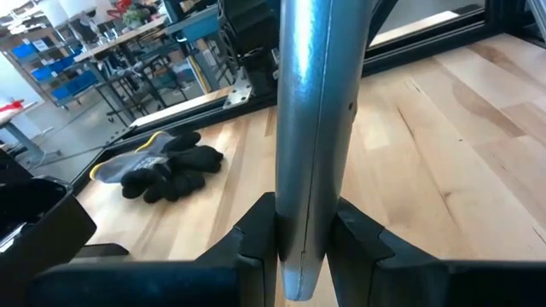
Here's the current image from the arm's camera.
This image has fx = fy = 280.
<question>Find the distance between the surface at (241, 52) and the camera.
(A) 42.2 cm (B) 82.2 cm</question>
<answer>A</answer>
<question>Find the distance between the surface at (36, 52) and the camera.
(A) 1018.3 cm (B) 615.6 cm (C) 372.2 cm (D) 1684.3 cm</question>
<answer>C</answer>
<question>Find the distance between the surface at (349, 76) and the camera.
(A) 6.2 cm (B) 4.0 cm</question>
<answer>A</answer>
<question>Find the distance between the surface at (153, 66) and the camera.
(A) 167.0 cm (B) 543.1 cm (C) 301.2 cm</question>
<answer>C</answer>
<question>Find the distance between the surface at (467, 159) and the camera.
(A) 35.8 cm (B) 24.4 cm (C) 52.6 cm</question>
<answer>B</answer>
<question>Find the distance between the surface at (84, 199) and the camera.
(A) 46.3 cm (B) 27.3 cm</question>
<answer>A</answer>
